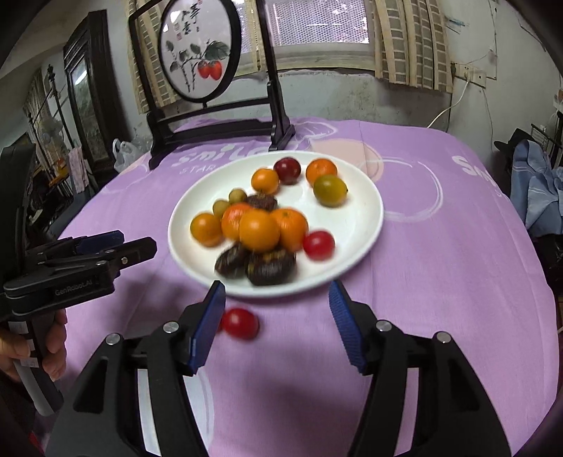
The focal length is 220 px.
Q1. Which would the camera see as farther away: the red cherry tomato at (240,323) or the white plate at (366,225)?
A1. The white plate is further.

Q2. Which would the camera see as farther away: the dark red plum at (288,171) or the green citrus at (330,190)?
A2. The dark red plum is further.

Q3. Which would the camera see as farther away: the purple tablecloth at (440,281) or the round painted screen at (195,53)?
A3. The round painted screen is further.

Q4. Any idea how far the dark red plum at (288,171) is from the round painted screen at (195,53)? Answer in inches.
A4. They're about 13.5 inches apart.

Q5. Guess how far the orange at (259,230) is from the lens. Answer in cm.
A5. It's about 17.7 centimetres away.

